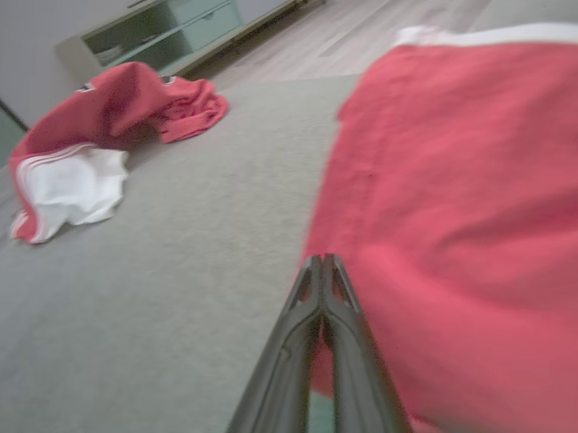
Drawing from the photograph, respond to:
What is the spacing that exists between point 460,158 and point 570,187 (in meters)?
0.030

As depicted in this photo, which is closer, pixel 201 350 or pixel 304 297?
pixel 304 297

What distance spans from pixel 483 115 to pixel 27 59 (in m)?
2.272

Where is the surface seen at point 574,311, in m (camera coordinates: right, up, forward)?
(0.068, -0.023, 0.061)

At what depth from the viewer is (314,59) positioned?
164.5cm

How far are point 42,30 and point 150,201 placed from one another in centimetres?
208.5

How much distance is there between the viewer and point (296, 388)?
0.057 m

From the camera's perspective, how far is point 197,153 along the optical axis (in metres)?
0.301

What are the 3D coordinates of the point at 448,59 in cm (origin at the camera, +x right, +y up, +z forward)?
(5.7, 5.6, 10.4)

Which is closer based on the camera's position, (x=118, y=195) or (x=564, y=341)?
(x=564, y=341)

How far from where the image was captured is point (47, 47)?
1724 mm

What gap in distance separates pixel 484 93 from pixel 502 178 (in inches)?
1.22

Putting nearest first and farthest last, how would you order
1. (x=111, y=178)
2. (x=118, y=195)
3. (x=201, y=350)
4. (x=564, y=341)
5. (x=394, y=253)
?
(x=564, y=341) → (x=394, y=253) → (x=201, y=350) → (x=118, y=195) → (x=111, y=178)

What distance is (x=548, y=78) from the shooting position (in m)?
0.083

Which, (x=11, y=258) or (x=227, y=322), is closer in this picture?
(x=227, y=322)

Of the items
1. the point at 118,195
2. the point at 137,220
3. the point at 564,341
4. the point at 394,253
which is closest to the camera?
the point at 564,341

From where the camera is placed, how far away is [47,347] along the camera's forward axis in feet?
0.632

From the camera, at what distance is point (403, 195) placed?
93 millimetres

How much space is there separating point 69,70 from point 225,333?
2.243m

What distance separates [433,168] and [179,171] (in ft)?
0.802

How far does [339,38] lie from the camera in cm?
177.7

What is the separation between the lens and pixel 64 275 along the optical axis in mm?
242

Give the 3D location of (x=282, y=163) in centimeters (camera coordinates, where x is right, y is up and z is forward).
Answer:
(-0.5, 3.8, 22.4)
